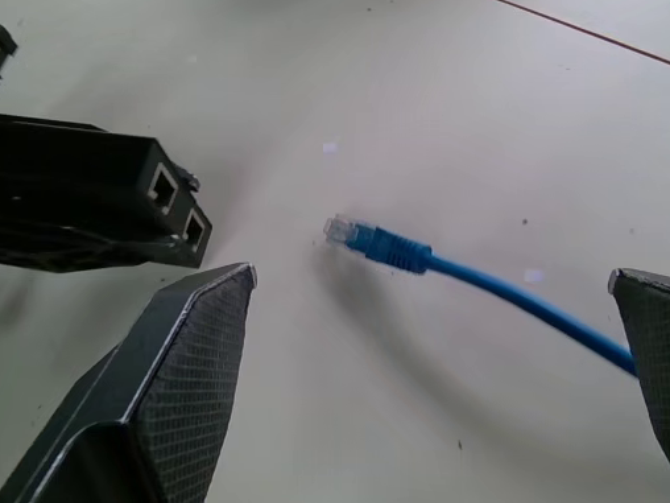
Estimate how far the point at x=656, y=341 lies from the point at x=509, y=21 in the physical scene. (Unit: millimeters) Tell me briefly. Close to 188 mm.
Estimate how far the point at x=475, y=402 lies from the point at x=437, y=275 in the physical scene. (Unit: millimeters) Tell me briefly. Close to 44 mm.
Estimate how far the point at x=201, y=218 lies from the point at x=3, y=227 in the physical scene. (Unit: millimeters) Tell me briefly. Close to 58 mm.
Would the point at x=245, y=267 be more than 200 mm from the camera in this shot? No.
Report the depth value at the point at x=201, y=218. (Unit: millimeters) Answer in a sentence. It's roughly 183 mm from the lens.
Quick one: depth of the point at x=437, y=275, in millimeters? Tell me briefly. 175 mm or so.
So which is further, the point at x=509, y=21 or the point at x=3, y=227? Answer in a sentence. The more distant is the point at x=509, y=21.
